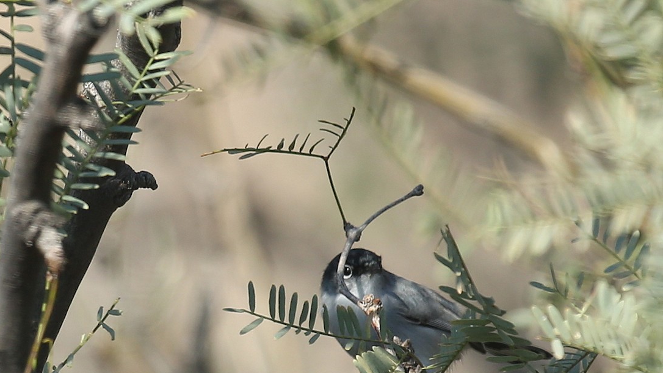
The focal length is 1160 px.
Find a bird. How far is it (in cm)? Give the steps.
Location: (397, 305)
Endpoints: (322, 275), (549, 356)
Size in pixels = sqrt((549 - 322)**2 + (356 - 275)**2) = 241 px
Actual size ~ 9.8 cm
Depth = focal length * actual size / size in pixels = 1160 * 9.8 / 241 = 47.2 cm
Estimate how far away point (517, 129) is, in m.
0.504
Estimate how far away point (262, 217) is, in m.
0.611
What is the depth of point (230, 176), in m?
0.608
